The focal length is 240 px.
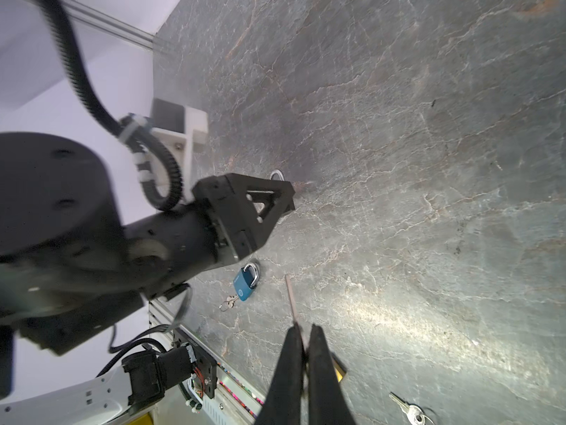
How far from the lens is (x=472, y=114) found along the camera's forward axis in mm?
168

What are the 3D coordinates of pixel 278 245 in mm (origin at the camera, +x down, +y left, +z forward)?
(43, 4, 336)

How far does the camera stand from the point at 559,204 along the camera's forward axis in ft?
0.450

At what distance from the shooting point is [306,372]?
0.072 metres

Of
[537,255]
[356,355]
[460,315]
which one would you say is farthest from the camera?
[356,355]

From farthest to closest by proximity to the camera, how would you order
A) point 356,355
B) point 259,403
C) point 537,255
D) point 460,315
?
point 259,403, point 356,355, point 460,315, point 537,255

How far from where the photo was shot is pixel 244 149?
1.272ft

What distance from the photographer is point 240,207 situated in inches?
8.08

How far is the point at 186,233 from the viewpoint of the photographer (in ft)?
0.616

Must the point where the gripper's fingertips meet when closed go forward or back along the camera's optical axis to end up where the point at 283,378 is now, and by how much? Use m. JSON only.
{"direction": "back", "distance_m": 0.026}

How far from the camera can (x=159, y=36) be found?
66.4cm

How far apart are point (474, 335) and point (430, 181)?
0.117 metres

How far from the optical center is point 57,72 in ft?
2.065

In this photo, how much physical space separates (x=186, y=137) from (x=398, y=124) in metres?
0.190

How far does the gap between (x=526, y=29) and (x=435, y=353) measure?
237 mm

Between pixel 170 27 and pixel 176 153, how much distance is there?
578 mm

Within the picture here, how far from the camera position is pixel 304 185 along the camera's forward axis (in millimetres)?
296

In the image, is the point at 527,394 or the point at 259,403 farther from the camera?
the point at 259,403

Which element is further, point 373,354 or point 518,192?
point 373,354

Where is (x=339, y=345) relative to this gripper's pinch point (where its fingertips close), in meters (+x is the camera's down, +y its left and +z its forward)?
(0.092, -0.057, 0.173)

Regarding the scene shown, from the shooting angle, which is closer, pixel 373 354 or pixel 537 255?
pixel 537 255

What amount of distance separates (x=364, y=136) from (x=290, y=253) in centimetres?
16.6

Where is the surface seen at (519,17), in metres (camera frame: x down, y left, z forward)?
(-0.125, -0.162, 0.146)

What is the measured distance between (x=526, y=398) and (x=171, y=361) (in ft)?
1.798

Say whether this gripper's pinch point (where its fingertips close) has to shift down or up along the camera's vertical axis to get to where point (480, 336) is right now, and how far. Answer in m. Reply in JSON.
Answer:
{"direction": "down", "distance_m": 0.041}

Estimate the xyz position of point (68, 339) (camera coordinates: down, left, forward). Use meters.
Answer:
(0.066, 0.118, 0.146)

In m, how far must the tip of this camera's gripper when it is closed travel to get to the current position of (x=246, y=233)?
0.113
